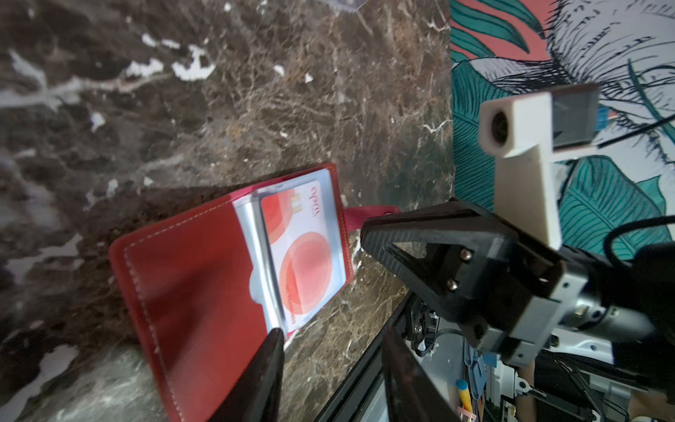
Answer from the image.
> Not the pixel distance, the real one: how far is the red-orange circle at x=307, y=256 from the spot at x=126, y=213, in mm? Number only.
103
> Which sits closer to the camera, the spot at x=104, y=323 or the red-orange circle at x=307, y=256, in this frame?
spot at x=104, y=323
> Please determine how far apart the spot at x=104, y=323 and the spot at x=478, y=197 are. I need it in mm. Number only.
700
